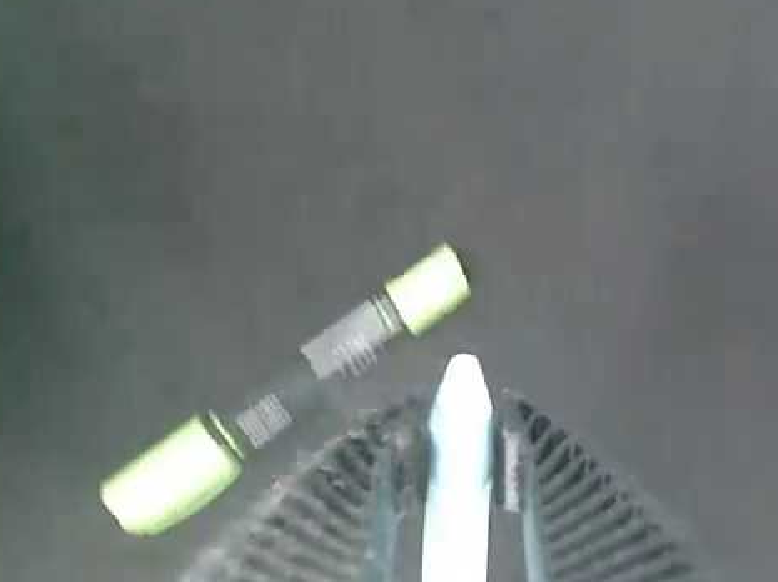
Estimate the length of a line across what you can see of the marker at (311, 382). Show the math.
Actual size ≈ 14.5 cm
Opposite edges: (118, 517), (464, 276)
Size in the image = √((464 − 118)² + (517 − 276)²) = 422 px
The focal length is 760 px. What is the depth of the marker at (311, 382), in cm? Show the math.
Depth = focal length × actual size ÷ size in the image = 760 × 14.5 ÷ 422 = 26.1 cm
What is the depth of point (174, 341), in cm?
25.4
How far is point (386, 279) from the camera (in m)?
0.264
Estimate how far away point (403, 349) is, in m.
0.270
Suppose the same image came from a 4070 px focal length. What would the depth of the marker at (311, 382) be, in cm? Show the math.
Depth = focal length × actual size ÷ size in the image = 4070 × 14.5 ÷ 422 = 139.8 cm
